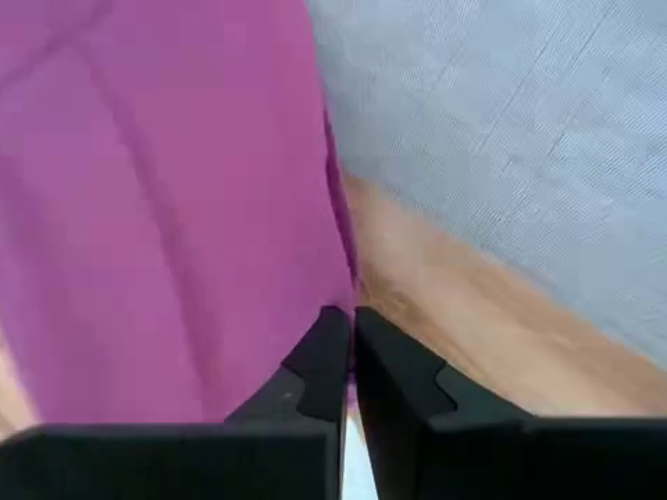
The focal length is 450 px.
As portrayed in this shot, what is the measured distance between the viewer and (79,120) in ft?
0.717

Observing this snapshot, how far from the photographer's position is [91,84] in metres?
0.217

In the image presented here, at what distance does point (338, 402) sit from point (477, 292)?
0.142 meters

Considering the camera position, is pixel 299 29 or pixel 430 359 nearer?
pixel 430 359

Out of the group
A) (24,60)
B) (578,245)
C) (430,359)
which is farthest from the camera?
(24,60)

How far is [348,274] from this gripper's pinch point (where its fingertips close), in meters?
0.088

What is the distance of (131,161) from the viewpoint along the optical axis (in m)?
0.213

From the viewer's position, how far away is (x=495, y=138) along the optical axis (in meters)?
0.193

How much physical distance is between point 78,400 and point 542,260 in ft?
0.753

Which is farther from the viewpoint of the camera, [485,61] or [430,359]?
[485,61]

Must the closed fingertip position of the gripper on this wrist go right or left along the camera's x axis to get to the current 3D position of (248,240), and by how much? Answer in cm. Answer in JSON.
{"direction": "left", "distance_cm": 4.4}

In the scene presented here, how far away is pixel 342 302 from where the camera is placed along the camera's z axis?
0.195m

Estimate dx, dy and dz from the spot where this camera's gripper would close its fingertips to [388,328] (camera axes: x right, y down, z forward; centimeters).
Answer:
(0.7, -0.3, -1.8)

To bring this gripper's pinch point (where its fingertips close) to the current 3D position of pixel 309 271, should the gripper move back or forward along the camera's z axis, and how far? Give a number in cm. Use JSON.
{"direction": "forward", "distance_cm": 8.9}

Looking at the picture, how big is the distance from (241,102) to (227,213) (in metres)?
0.052

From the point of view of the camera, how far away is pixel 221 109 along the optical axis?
8.16 inches

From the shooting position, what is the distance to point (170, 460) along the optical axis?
34 millimetres

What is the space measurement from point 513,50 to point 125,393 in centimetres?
23.7

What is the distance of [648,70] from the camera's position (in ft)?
0.599

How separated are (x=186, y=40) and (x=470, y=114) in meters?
0.134

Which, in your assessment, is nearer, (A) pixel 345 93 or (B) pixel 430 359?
(B) pixel 430 359

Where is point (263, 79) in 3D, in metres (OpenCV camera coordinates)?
(-0.032, -0.078, 0.206)

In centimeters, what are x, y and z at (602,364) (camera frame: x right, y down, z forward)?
(10.6, 4.5, 18.3)

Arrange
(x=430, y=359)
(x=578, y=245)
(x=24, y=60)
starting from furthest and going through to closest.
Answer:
(x=24, y=60), (x=578, y=245), (x=430, y=359)

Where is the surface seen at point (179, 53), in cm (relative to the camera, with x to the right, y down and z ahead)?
(-7.3, -9.3, 20.9)

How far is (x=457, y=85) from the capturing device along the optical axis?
0.196m

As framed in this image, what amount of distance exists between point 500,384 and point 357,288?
7.1cm
